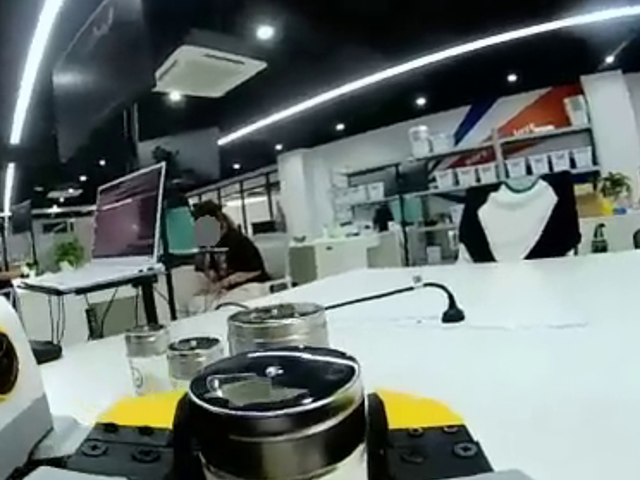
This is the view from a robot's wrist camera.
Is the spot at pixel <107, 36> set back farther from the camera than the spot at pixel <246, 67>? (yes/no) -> No.
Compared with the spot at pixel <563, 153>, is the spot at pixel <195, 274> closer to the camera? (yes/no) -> Yes.
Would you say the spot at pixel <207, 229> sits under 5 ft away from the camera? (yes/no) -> No.
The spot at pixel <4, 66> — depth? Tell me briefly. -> 7.1 ft from the camera.
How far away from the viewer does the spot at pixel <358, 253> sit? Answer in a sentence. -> It's roughly 12.3 ft from the lens.
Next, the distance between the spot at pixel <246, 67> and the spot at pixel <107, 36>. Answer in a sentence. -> That's roughly 8.7 ft.
